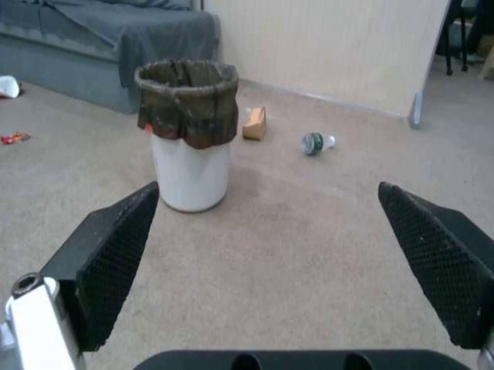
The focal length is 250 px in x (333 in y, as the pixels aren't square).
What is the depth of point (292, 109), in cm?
135.6
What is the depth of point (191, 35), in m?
1.40
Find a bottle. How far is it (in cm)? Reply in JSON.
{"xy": [314, 143], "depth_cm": 96.6}
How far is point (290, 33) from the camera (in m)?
1.55
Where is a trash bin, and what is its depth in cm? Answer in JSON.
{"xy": [189, 109], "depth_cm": 54.9}
